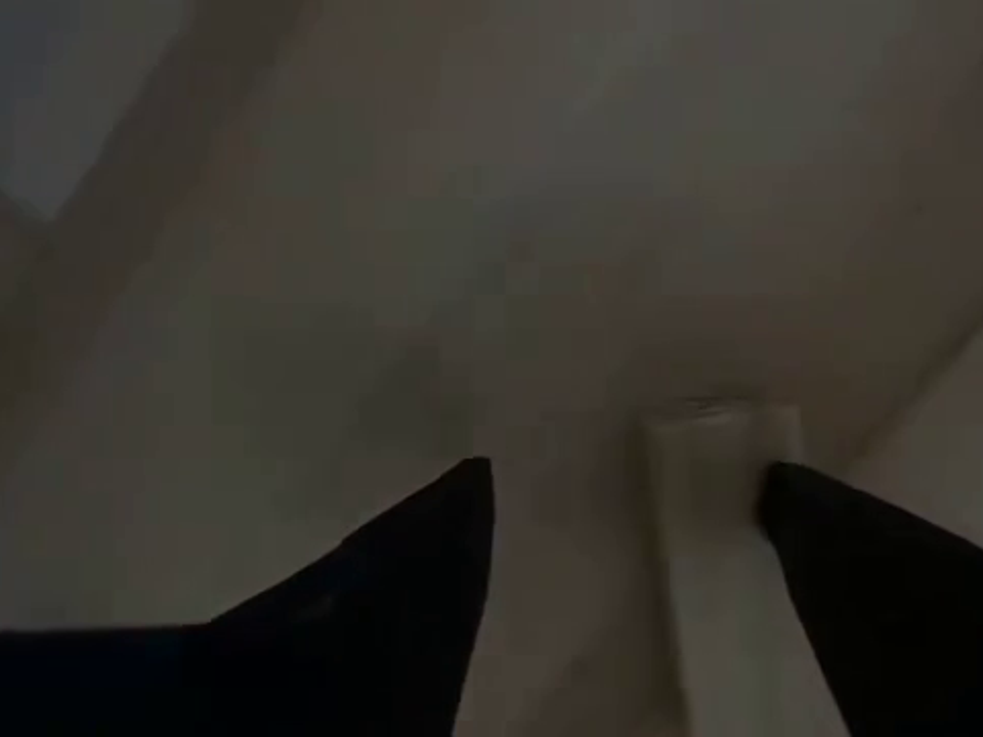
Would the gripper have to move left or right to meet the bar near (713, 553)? right
